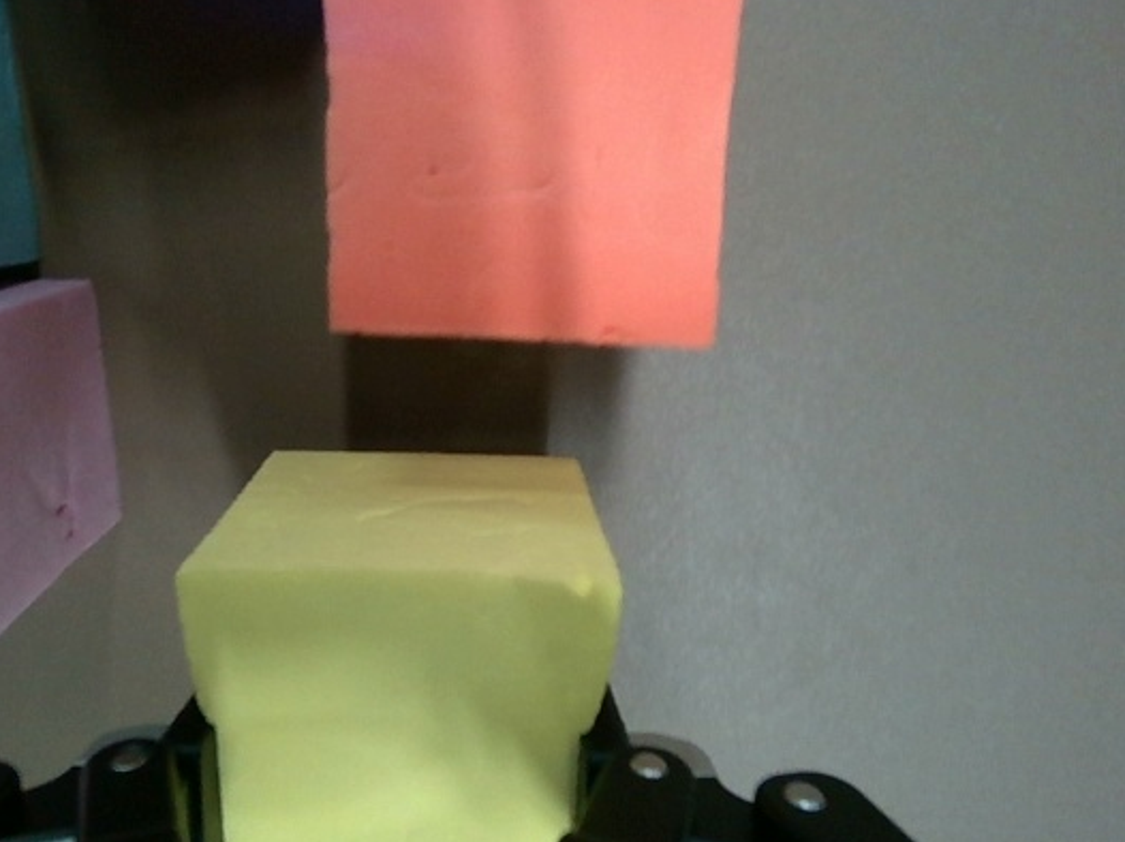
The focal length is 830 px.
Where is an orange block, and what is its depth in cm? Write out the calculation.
Pixel: (535, 50)
Edge pixels: (328, 122), (728, 122)
Size in pixels = 728 - 328 = 400 px
Real size ~ 5.7 cm
Distance from the camera = focal length * real size / size in pixels = 830 * 5.7 / 400 = 11.8 cm
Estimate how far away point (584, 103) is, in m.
0.12
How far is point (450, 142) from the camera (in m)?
0.12
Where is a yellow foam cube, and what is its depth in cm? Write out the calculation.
Pixel: (403, 616)
Edge pixels: (193, 678), (606, 678)
Size in pixels = 606 - 193 = 413 px
Real size ~ 6.1 cm
Distance from the camera = focal length * real size / size in pixels = 830 * 6.1 / 413 = 12.3 cm
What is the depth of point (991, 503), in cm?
18.6
